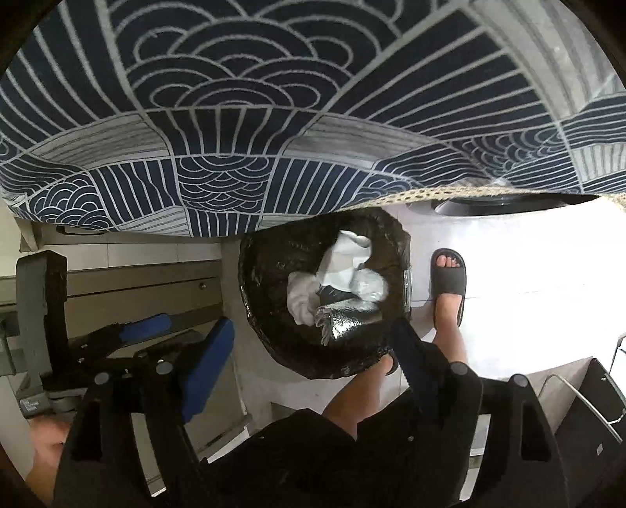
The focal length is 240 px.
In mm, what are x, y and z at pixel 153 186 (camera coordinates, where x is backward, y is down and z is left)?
(-152, -57, 122)

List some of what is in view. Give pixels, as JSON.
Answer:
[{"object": "dark wire-handled box", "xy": [587, 399]}]

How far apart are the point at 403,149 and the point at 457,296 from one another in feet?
2.183

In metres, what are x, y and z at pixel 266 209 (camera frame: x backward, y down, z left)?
(-0.213, -0.045, 0.040)

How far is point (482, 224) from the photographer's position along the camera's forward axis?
0.608 metres

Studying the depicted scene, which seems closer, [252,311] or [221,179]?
[221,179]

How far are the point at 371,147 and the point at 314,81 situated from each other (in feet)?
0.272

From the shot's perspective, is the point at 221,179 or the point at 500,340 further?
the point at 500,340

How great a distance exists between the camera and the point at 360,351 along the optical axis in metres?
0.304

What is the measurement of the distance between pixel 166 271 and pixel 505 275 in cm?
118.7

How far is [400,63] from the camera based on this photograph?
1.95 inches

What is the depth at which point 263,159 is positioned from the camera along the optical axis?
0.154m

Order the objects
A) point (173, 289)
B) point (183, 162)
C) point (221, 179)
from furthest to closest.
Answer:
1. point (173, 289)
2. point (221, 179)
3. point (183, 162)

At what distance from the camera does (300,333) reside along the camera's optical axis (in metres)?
0.368

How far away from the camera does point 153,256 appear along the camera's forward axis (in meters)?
0.742

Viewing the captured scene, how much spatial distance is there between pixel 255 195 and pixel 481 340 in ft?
2.698

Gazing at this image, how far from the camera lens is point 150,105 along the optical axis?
0.060m

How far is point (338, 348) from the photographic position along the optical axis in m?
0.332
